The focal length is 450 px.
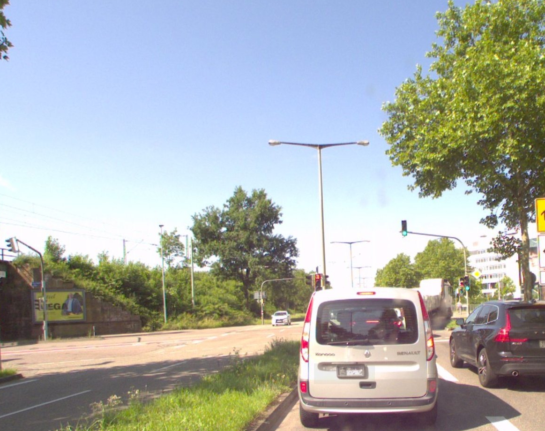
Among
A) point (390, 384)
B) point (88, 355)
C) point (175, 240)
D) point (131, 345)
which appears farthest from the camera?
point (175, 240)

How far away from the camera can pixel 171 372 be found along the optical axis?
41.9ft

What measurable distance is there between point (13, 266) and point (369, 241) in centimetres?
3827

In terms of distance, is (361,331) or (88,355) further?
(88,355)

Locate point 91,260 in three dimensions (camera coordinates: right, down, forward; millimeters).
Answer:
(-17968, 4819, 50067)

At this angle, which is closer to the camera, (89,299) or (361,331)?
(361,331)

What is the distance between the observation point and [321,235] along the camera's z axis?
955 inches

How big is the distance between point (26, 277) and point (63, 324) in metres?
4.74

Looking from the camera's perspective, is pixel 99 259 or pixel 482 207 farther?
pixel 99 259

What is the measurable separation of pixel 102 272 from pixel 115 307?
5552mm

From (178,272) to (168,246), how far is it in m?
3.41

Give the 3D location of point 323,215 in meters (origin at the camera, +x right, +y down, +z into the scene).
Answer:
(2.83, 0.02, 24.46)

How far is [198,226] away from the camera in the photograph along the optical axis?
73.6 metres

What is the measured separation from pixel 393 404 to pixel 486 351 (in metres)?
3.59

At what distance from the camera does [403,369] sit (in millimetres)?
4976

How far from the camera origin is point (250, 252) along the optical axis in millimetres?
73213

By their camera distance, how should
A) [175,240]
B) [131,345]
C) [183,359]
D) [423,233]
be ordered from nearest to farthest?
[183,359] → [423,233] → [131,345] → [175,240]

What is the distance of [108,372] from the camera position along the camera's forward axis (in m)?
14.0

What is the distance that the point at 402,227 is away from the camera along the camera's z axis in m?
23.4

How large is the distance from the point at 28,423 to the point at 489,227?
17.5 m

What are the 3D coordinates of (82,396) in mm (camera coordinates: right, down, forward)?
(-3797, 3639, 9499)

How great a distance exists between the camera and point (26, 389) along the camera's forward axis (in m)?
11.6

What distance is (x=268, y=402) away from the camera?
6.24 meters
